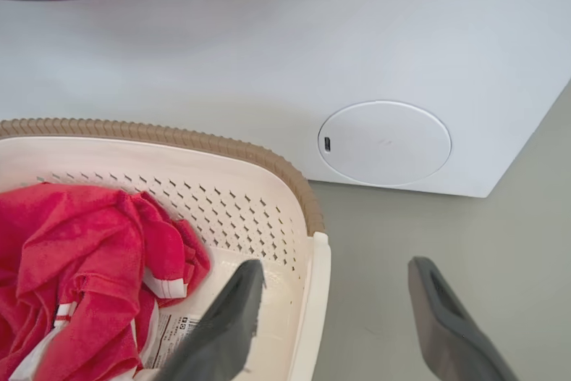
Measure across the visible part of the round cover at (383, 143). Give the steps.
Physical size: about 10.4 cm
Edges: (318, 143), (451, 143)
Apparent size = 451 - 318 = 133 px
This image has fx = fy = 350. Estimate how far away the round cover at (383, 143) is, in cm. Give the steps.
Depth = focal length * physical size / apparent size = 350 * 10.4 / 133 = 27.4 cm
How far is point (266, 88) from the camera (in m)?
0.241
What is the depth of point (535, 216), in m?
0.353
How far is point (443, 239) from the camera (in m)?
0.346
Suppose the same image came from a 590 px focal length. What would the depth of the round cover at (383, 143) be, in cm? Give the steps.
Depth = focal length * physical size / apparent size = 590 * 10.4 / 133 = 46.1 cm
